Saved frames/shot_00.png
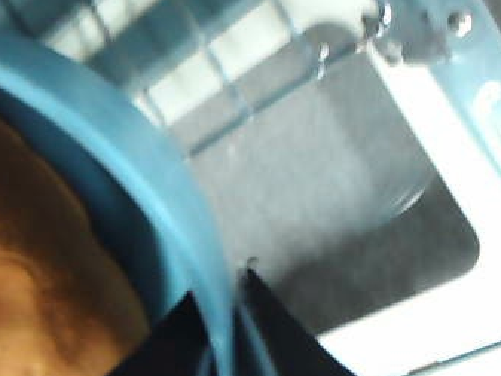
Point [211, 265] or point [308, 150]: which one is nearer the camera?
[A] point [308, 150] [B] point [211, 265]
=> B
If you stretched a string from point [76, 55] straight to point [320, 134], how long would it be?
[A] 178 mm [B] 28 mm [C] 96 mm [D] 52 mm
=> C
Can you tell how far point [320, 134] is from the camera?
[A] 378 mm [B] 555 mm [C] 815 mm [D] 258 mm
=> D
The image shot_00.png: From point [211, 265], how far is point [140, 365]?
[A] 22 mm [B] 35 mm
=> A
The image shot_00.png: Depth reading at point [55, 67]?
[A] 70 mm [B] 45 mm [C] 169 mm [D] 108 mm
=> D
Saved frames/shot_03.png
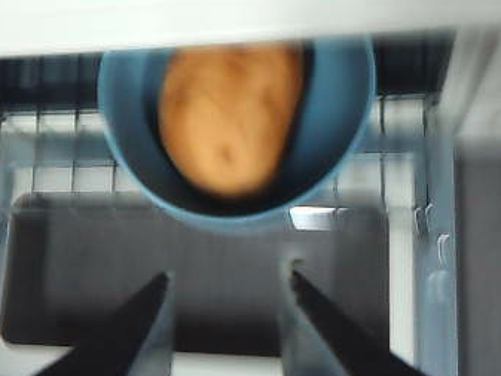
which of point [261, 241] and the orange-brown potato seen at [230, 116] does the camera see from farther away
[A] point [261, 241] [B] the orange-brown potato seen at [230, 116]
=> A
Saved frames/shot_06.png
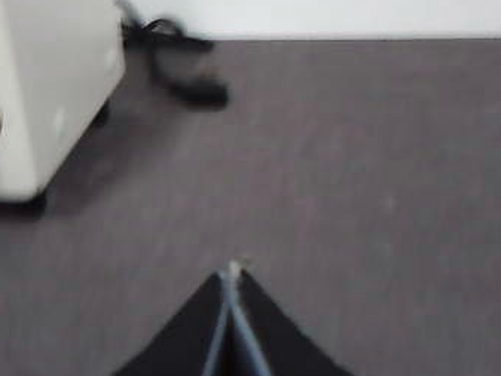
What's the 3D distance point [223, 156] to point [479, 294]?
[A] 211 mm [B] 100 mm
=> A
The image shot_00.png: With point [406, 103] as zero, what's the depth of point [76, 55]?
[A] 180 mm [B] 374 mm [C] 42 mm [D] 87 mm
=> C
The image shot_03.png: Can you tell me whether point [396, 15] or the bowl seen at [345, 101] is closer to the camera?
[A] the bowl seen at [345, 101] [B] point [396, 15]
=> B
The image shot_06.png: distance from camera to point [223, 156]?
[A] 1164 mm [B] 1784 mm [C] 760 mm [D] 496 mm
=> D
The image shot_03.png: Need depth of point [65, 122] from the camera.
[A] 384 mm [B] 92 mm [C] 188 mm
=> A
